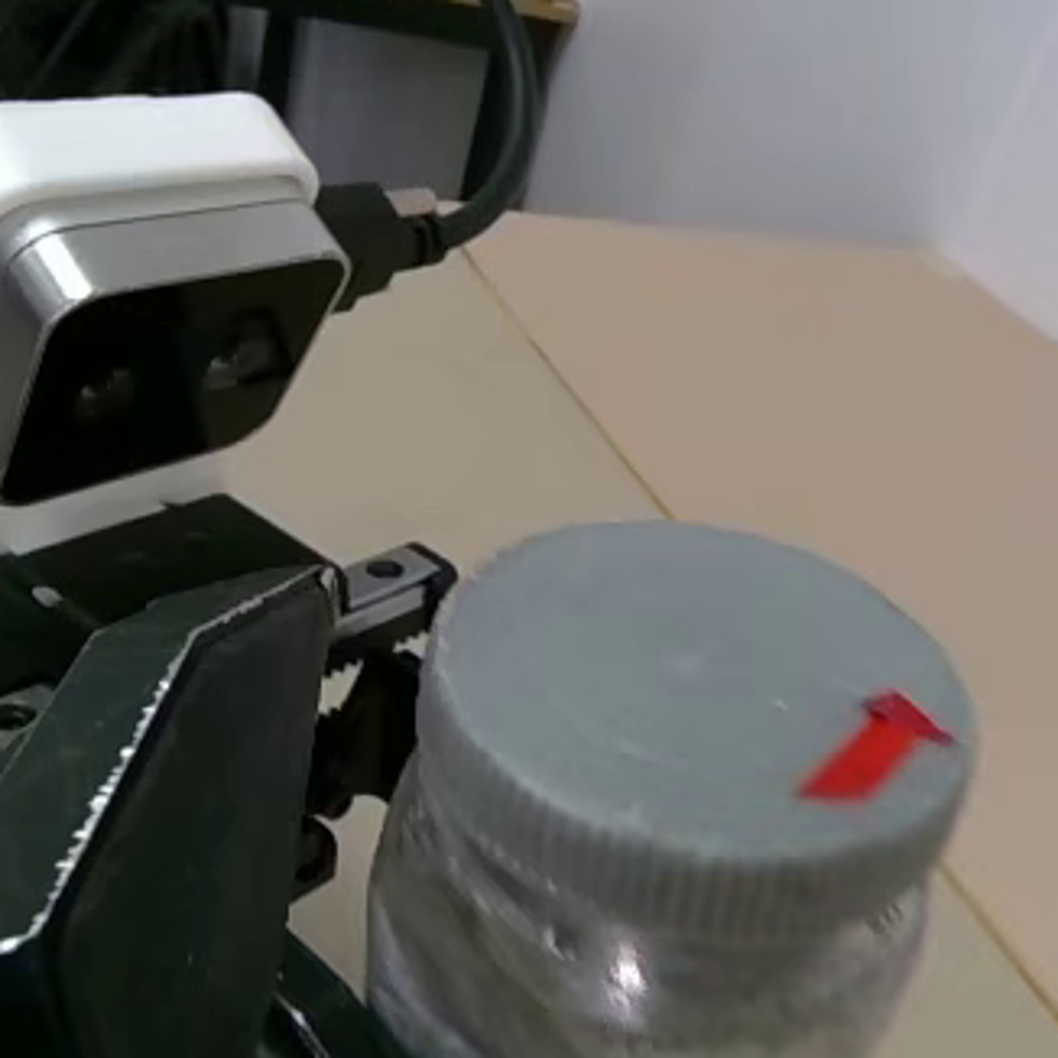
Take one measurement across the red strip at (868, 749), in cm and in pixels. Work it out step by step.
Actual size: about 1.0 cm
Edges: (802, 792), (922, 715)
Size in the image = sqrt((922 - 802)^2 + (792 - 715)^2) = 143 px
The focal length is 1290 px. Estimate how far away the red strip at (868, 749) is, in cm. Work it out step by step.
Distance from the camera = focal length * actual size / size in the image = 1290 * 1.0 / 143 = 9.0 cm
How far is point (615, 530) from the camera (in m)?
0.112
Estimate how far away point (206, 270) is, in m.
0.143
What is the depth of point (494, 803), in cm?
8.7
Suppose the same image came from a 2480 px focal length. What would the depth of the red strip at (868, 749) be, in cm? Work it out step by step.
Distance from the camera = focal length * actual size / size in the image = 2480 * 1.0 / 143 = 17.3 cm
